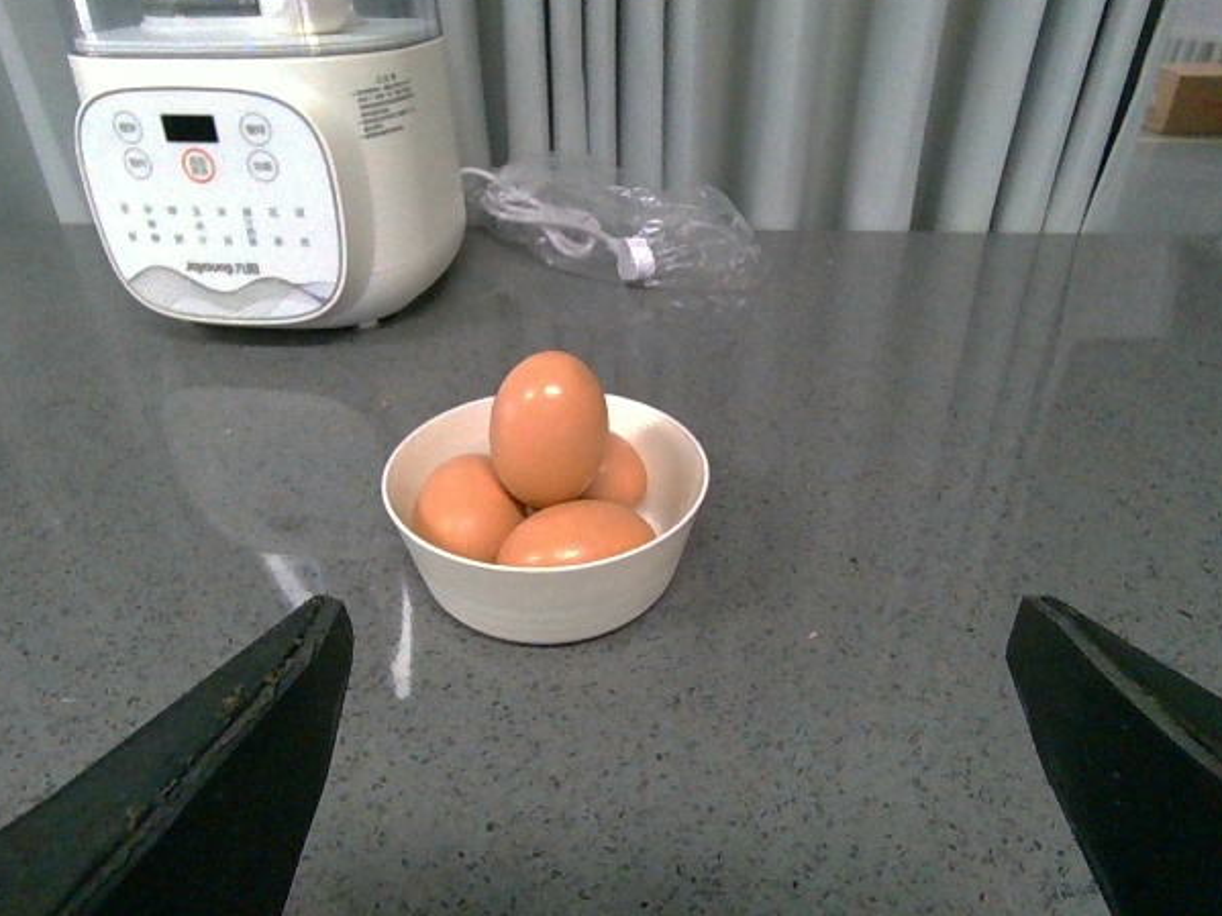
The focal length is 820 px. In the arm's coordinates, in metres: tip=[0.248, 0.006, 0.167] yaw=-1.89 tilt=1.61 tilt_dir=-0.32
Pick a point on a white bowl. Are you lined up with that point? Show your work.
White bowl: at (551, 594)
Where the gripper would land, going straight down: below the image
Error right in the image: about -0.027 m
Error up in the image: about 0.125 m
Image right, in the arm's axes = (cos(yaw), sin(yaw)) = (cos(-1.89), sin(-1.89)) = (-0.314, -0.949)
Image up, in the arm's axes = (-sin(yaw), cos(yaw)) = (0.949, -0.314)
Move = error right * image right + error up * image up = -0.027 * (-0.314, -0.949) + 0.125 * (0.949, -0.314) = (0.127, -0.014) m
New position = tip + move = (0.248, 0.006) + (0.127, -0.014) = (0.375, -0.008) m
Distance to move = sqrt(0.127^2 + (-0.014)^2) = 0.128 m
Lined up (within 0.02 m)? 0.128 >= 0.02, so no
